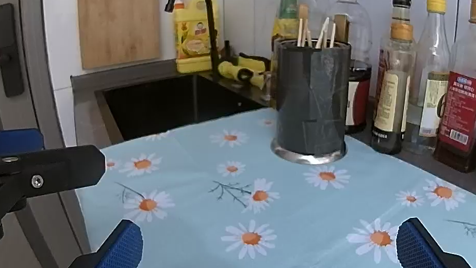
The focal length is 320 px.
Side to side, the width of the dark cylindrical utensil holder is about 101 mm.
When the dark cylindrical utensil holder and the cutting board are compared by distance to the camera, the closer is the dark cylindrical utensil holder.
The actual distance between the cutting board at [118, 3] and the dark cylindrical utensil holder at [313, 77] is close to 712 mm.
